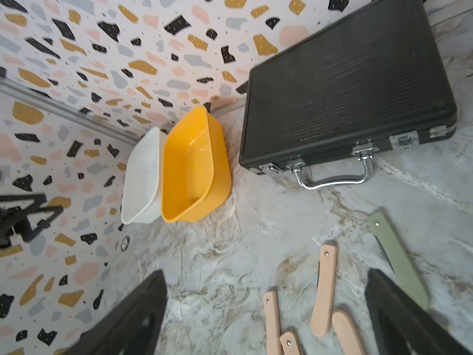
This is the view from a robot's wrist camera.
The distance separating the black briefcase from the fingertips is 0.258 m.
